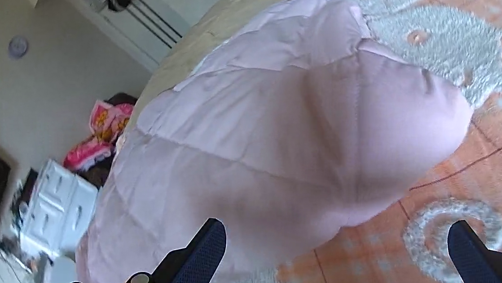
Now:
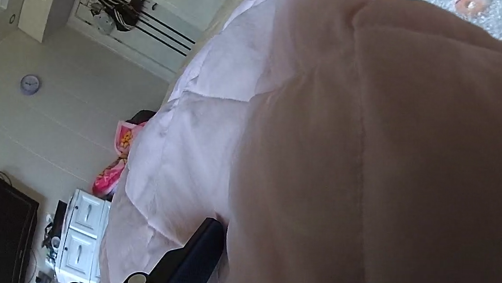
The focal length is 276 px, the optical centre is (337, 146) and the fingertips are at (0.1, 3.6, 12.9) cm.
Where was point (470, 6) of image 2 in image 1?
[416, 38]
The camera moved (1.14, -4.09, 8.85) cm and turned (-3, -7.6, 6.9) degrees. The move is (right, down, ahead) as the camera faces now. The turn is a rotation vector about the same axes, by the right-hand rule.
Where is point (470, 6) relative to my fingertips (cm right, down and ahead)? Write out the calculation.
Match in image 1: (416, 38)
Lens distortion: too large to triangulate
Depth ~ 14.2 cm
Right of the camera ~ 8.4 cm
Down from the camera ~ -8.7 cm
Offset = (right, down, depth) - fingertips = (8.4, -8.7, 14.2) - (0.1, 3.6, 12.9) = (8.3, -12.3, 1.3) cm
Would closing now pinch that exact spot? no
